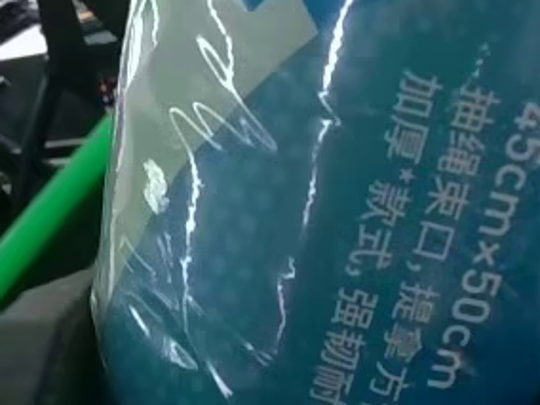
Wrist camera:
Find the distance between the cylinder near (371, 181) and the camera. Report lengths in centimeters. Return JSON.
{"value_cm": 6.0}

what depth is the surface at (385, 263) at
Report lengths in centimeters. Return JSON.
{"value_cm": 6.0}

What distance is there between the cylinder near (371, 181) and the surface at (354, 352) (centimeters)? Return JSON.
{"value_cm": 1.4}

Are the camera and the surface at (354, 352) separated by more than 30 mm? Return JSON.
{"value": true}

